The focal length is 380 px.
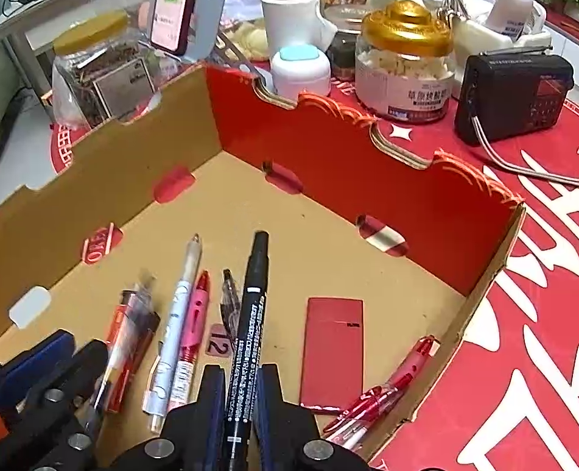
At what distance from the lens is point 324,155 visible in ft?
0.810

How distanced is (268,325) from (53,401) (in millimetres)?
138

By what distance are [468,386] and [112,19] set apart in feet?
1.736

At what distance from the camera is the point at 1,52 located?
1.335m

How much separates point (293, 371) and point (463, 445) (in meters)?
0.110

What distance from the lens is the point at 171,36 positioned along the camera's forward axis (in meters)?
0.319

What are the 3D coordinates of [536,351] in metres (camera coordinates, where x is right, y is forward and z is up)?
(0.167, 0.202, -0.070)

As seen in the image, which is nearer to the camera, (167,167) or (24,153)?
(167,167)

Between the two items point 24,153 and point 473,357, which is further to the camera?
point 24,153

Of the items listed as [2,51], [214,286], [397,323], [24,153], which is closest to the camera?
[397,323]

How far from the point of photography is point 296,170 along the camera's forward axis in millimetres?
279

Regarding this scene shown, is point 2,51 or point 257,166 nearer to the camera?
point 257,166

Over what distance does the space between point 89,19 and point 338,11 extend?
0.336 m

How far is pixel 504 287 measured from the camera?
0.234 metres

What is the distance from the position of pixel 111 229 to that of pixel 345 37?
31.0cm

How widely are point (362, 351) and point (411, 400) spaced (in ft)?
0.214

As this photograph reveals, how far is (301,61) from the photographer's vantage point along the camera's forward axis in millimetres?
347

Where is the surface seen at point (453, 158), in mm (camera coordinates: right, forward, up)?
(87, 183, 42)

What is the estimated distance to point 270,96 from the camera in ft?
0.825

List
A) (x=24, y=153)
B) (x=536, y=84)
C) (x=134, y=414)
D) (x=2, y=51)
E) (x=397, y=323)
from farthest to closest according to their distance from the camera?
(x=2, y=51)
(x=24, y=153)
(x=536, y=84)
(x=397, y=323)
(x=134, y=414)

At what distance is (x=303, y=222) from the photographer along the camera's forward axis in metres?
0.275

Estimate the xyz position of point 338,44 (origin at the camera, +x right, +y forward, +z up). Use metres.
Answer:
(0.058, 0.374, 0.210)

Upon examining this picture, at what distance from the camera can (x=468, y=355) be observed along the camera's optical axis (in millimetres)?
206
